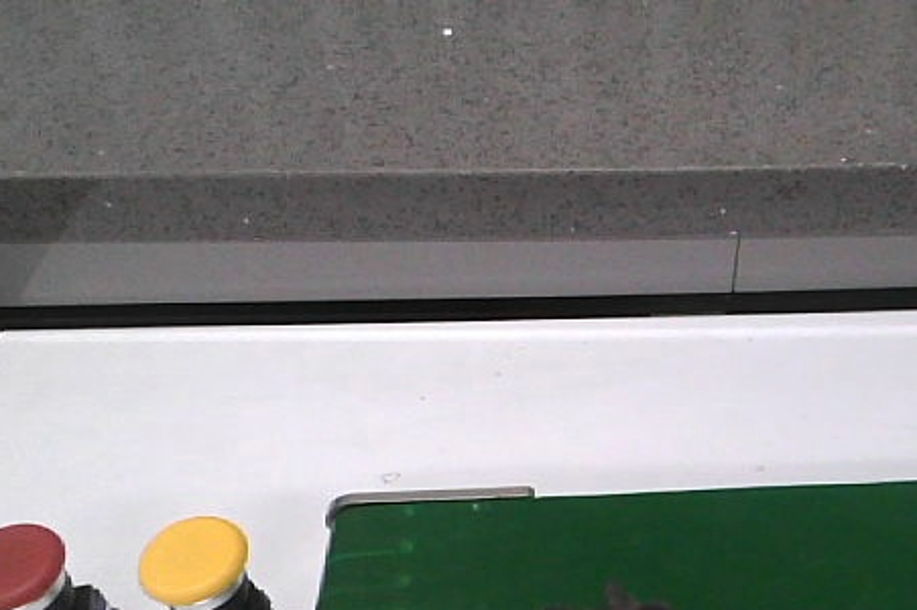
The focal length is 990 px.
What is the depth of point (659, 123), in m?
0.522
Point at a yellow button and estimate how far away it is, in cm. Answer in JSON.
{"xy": [196, 560], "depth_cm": 36.1}
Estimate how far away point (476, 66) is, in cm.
56.6
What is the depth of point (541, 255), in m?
0.540
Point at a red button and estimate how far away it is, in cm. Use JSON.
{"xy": [11, 568], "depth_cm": 35.9}
